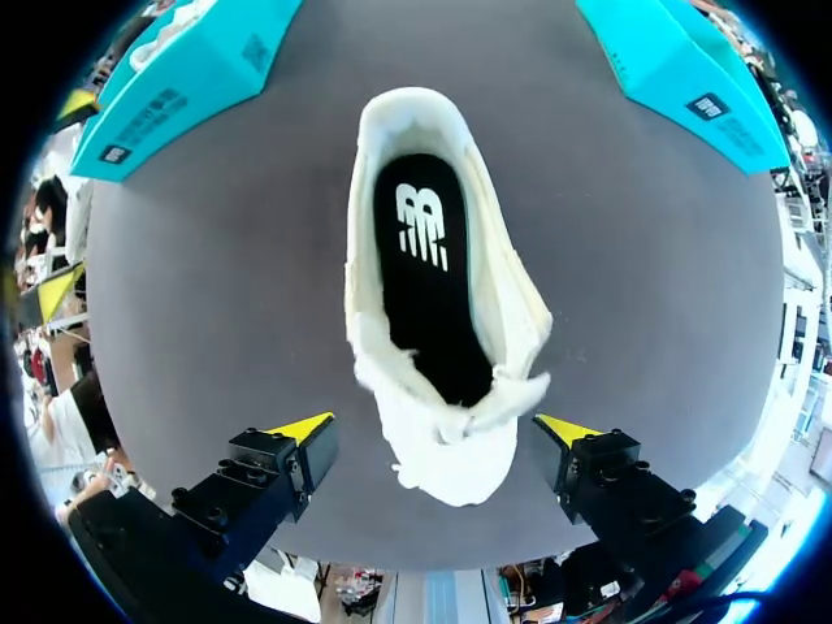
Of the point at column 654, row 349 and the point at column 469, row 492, the point at column 654, row 349 is lower.
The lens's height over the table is 0.215 m.
